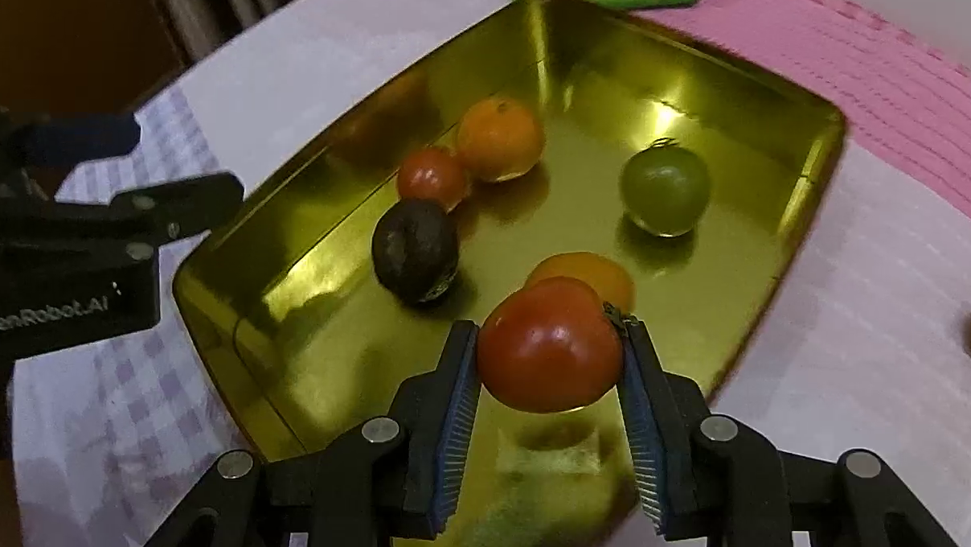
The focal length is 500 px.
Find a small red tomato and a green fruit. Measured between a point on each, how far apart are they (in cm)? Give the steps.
Small red tomato: at (432, 177), depth ≈ 20.2 cm
Green fruit: at (665, 185), depth ≈ 18.5 cm
Gap across the image ≈ 9.2 cm
Depth gap = 20.2 − 18.5 = 1.7 cm
Distance = √(gap across the image² + depth gap²) = √(9.2² + 1.7²) = 9.4 cm
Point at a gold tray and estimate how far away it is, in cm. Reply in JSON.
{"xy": [720, 64], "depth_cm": 20.9}
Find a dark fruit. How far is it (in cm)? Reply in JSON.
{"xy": [416, 249], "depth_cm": 17.7}
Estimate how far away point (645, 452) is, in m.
0.08
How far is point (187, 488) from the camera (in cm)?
14.2
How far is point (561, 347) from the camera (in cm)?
10.2
